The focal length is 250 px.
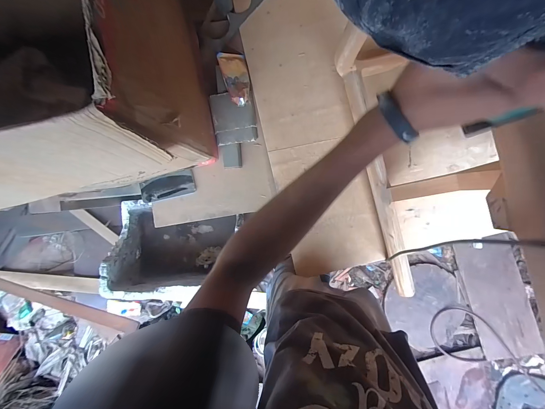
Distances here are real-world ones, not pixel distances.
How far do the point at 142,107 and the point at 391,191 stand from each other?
62.5 cm

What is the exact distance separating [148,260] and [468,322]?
1786 mm

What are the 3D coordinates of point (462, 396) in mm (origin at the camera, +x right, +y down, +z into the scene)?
(1083, 1096, 1421)

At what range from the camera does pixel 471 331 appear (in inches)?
55.32

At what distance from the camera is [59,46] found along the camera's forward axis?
722mm

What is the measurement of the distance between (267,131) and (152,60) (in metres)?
0.411

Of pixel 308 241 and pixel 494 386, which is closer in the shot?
pixel 308 241

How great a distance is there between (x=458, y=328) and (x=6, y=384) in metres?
2.537

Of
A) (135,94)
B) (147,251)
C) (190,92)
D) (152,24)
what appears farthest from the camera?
(147,251)

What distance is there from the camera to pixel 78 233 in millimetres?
1420

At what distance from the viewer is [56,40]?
0.713 m

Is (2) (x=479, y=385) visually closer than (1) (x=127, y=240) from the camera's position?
No

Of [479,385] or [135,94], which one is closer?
[135,94]

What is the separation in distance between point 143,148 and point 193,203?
1.294 feet

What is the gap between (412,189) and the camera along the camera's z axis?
0.658 meters

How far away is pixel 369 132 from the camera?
9.77 inches

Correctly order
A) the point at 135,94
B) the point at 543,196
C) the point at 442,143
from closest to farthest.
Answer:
the point at 543,196 → the point at 135,94 → the point at 442,143

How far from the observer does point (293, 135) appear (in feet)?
2.525

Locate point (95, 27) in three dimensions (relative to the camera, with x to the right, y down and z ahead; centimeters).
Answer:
(-20.2, -20.2, 28.5)

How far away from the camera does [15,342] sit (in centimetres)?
144.3

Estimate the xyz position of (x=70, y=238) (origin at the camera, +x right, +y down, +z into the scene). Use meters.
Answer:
(-1.180, 0.199, 1.453)

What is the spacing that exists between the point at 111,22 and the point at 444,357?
1.958 meters

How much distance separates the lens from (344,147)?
254 millimetres
